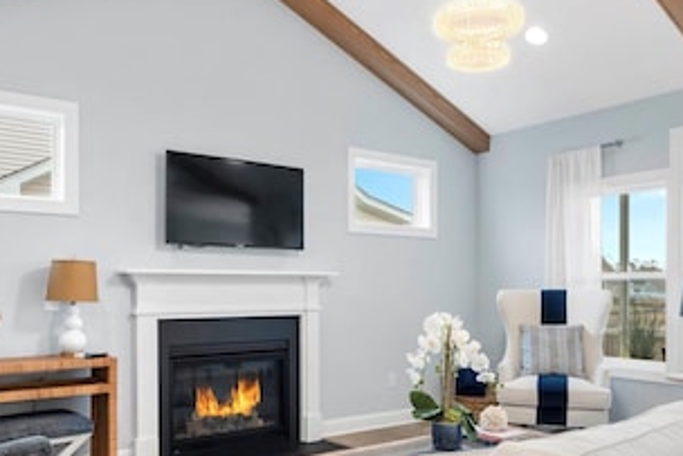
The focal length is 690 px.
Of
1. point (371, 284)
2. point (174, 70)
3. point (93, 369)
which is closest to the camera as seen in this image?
point (93, 369)

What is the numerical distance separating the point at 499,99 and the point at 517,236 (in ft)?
3.97

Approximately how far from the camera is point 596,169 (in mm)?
5509

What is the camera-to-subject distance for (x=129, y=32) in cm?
469

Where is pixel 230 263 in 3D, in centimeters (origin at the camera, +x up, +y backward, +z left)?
(-28, -501, 80)

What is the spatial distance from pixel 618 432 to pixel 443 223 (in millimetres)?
4974

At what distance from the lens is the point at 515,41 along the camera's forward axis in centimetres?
511

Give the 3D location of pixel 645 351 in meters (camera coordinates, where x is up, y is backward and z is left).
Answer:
(-0.99, -5.32, -2.43)

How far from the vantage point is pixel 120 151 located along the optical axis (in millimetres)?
4595

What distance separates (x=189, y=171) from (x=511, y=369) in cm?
278

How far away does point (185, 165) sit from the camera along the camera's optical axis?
4779mm

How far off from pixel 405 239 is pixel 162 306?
2278 mm

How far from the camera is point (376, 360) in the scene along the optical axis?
18.7 ft

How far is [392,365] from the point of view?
580 cm

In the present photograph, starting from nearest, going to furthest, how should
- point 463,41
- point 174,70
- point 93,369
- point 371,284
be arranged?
point 463,41 < point 93,369 < point 174,70 < point 371,284

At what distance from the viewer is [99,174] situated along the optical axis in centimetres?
450

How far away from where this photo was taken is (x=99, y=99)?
454 centimetres

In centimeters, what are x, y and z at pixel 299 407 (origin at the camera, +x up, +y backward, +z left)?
(-139, -518, 31)

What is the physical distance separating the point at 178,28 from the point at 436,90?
227 cm

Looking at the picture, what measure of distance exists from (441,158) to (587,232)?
1490mm

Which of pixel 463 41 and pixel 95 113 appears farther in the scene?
pixel 95 113

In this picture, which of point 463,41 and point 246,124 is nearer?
point 463,41

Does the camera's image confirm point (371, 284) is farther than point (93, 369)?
Yes
